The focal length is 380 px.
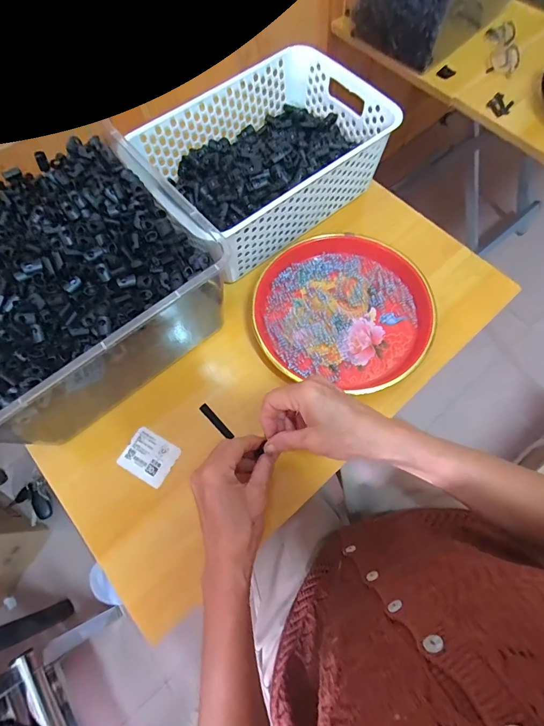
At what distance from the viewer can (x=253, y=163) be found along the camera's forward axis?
49.4 centimetres

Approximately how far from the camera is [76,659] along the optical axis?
2.472 ft

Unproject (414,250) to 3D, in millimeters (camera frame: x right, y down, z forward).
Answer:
(213, -168, 564)

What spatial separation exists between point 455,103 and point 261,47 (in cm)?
34.8

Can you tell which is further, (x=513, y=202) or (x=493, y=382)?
(x=513, y=202)

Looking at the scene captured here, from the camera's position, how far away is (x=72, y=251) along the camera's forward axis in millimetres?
408

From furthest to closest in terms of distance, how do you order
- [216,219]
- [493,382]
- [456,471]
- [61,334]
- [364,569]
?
[493,382] > [216,219] > [61,334] > [364,569] > [456,471]

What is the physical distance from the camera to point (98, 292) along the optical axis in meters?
0.408

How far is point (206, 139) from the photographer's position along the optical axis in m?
0.527

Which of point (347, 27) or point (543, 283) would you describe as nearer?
point (347, 27)

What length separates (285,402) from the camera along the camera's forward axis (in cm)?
34.0

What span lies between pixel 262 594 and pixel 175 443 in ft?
0.665

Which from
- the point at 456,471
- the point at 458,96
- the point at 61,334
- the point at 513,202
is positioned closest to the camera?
the point at 456,471

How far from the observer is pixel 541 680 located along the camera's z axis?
17.7 centimetres

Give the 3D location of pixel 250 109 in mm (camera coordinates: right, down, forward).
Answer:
(-31, -365, 544)

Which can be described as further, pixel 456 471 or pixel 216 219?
pixel 216 219

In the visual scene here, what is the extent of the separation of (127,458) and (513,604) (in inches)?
14.67

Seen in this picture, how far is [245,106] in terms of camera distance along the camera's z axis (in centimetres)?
53.6

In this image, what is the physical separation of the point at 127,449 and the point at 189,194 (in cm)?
34.4

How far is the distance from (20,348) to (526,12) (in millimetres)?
1026

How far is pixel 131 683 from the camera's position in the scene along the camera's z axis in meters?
0.792

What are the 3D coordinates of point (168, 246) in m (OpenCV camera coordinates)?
(-0.117, -0.131, 0.427)

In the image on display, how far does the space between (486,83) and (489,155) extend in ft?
1.606
